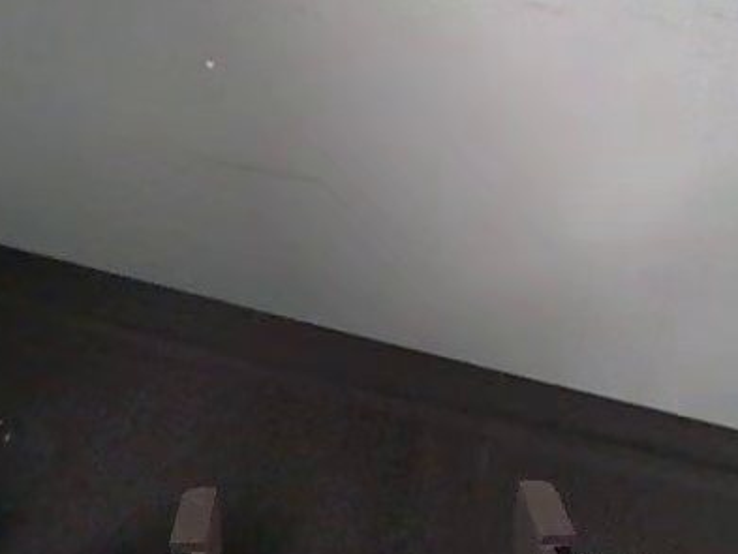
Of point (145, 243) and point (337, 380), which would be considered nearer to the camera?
point (337, 380)

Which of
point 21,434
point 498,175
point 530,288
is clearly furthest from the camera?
point 530,288

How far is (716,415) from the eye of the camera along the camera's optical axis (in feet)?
2.318

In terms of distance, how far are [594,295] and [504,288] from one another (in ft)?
0.256

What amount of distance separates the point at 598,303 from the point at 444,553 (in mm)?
439

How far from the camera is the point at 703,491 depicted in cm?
32.0

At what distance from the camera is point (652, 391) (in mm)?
708

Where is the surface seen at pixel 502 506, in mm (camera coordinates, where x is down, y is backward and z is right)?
(90, -302, 52)

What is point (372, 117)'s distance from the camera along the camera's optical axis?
63.5 cm

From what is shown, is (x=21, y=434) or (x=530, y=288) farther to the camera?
(x=530, y=288)

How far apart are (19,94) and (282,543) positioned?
1.974 feet

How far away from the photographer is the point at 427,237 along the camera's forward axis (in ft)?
2.230

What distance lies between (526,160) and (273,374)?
362mm

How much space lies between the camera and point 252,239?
2.369 ft

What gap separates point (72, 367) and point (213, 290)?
0.439 meters

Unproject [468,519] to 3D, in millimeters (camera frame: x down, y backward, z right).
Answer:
(93, -294, 38)

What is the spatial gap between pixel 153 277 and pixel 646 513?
58.3 cm

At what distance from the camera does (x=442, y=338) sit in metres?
0.731

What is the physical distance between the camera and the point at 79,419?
304 millimetres

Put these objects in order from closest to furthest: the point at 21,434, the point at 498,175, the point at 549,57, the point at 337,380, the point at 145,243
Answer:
the point at 21,434 → the point at 337,380 → the point at 549,57 → the point at 498,175 → the point at 145,243

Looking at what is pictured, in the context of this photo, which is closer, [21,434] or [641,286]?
[21,434]

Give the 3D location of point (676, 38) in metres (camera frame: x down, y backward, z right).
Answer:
(-0.178, -0.555, 0.228)

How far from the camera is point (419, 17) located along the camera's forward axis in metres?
0.588
